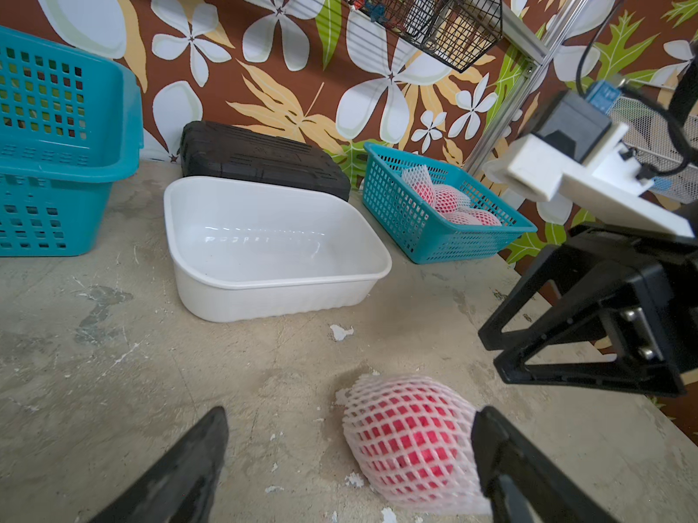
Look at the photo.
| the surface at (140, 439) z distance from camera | 20.1 cm. |
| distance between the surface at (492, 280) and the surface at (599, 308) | 49.1 cm. |
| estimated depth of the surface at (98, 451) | 18.9 cm. |
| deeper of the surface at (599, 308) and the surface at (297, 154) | The surface at (297, 154). |
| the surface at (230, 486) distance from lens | 20.2 cm. |
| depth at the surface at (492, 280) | 60.3 cm. |
